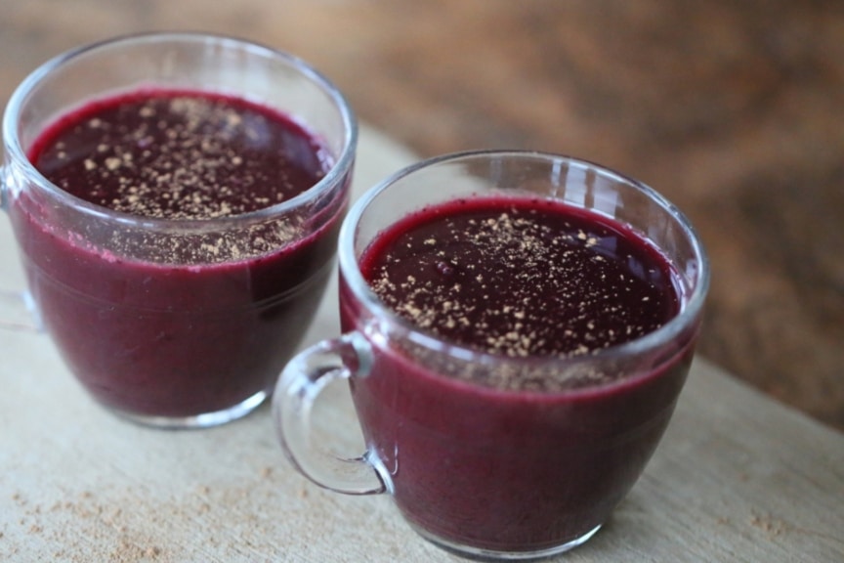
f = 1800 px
**Can you measure the surface at [104, 53] to the glass mug base at [501, 554], in cm?**
17.8

**The glass mug at [480, 427] is how far from the rim of glass mug at [490, 359], in cm?**
2.0

**What's the depth of the dark red drink at [531, 402] in this frame, in cm?**
39.6

**Along the optical axis, what's the offset from the rim of glass mug at [490, 359] to the surface at [104, 53], in cm?**
11.2

**the surface at [819, 478] further from lens than the glass mug at [480, 427]**
yes

**Tell me if the glass mug base at [501, 554] is nearer to the camera than 23 cm.**
no

